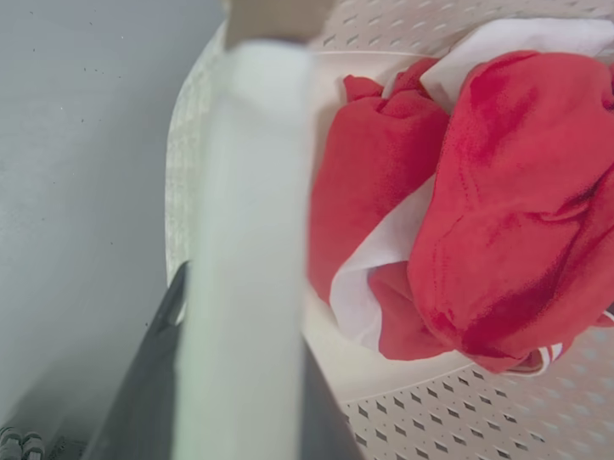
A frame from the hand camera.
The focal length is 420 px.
depth from camera for the surface at [373, 147]
Report lengths in centimetres. Digits only. -> 22.0
Distance of the surface at [356, 57] from the lens in centimetres? Digits only. -> 23.7
How far away does the surface at [463, 189] sit from the point where this was shot in centimetres? Digits only. -> 19.7
How far is the surface at [463, 189] from the surface at [487, 322] in centimetres? Digits only. -> 6.7
Distance of the surface at [411, 270] from camera < 8.6 centimeters? -> no
What's the spatial distance between the surface at [411, 270] and the surface at [60, 1] in centimetres? Digits only. -> 22.2
